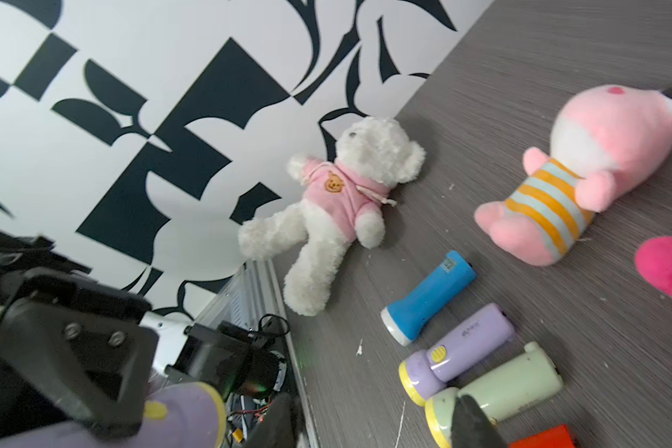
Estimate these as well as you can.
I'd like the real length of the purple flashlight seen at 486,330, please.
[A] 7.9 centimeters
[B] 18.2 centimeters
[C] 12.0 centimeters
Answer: [C] 12.0 centimeters
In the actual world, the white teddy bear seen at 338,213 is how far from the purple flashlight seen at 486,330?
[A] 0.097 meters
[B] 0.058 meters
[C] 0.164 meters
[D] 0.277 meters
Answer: [D] 0.277 meters
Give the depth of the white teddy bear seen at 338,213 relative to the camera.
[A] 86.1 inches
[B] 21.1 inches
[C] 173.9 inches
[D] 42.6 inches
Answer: [B] 21.1 inches
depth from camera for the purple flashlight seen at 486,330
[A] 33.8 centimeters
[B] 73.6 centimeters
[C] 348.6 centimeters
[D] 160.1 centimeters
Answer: [A] 33.8 centimeters
